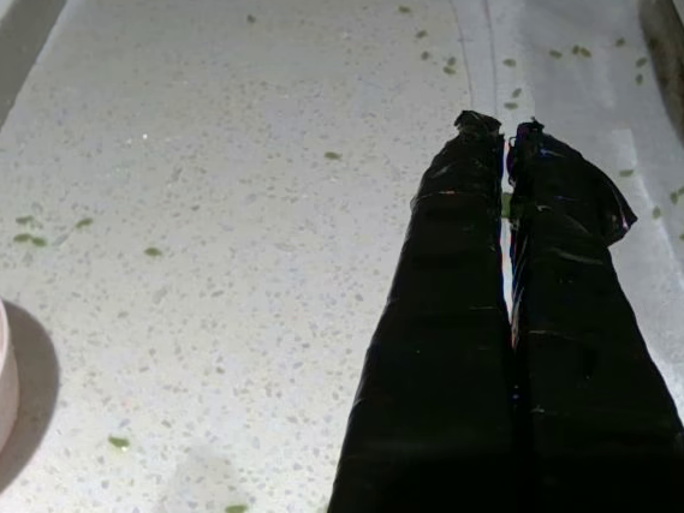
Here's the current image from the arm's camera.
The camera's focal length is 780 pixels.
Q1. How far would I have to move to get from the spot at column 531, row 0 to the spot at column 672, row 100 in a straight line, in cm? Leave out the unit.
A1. 12.2

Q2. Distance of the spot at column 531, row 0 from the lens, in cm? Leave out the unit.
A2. 49.7

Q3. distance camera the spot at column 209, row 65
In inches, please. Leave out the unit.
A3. 18.9

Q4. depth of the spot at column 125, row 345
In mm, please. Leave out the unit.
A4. 362

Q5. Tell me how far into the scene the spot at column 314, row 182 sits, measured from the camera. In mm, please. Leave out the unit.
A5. 415

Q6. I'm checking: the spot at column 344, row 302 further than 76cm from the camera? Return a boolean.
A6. false

